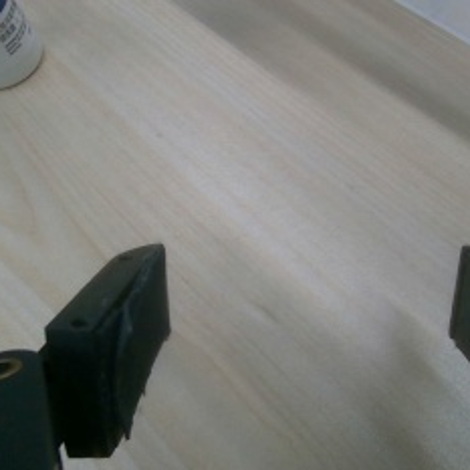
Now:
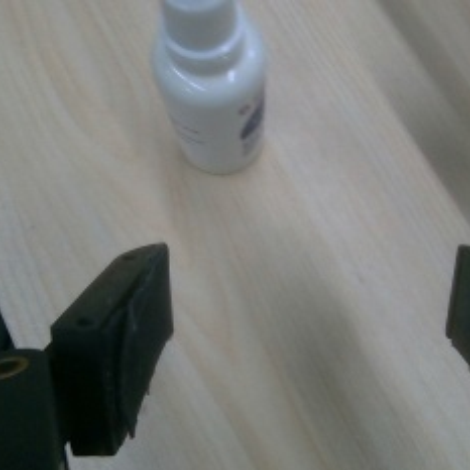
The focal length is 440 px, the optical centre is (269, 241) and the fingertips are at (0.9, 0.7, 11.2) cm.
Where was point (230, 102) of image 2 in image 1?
out of view
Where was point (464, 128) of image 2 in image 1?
out of view
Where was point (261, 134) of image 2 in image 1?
[21, 28]
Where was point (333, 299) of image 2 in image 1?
[137, 162]
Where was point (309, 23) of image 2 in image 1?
out of view
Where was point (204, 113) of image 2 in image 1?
out of view
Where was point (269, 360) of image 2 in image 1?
[80, 229]
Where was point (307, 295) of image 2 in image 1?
[108, 163]
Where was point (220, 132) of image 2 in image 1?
out of view
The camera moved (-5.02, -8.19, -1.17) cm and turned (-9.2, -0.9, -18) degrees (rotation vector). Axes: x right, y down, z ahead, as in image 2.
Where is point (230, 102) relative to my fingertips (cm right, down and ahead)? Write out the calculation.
In image 1: out of view, so can't triangulate
Depth ≈ 12.0 cm
Right of the camera = (x - centre x) * depth / focal length = (230 - 269) * 12.0 / 440 = -1.1 cm
Down from the camera = (y - centre y) * depth / focal length = (102 - 241) * 12.0 / 440 = -3.8 cm
From the fingertips = (right, down, depth) - fingertips = (-1.1, -3.8, 12.0) - (0.9, 0.7, 11.2) = (-2.0, -4.5, 0.8) cm
Between the fingers? no
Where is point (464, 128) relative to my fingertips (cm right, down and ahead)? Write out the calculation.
In image 1: out of view, so can't triangulate
Depth ≈ 16.6 cm
Right of the camera = (x - centre x) * depth / focal length = (464 - 269) * 16.6 / 440 = 7.4 cm
Down from the camera = (y - centre y) * depth / focal length = (128 - 241) * 16.6 / 440 = -4.3 cm
From the fingertips = (right, down, depth) - fingertips = (7.4, -4.3, 16.6) - (0.9, 0.7, 11.2) = (6.5, -5.0, 5.4) cm
Between the fingers? no
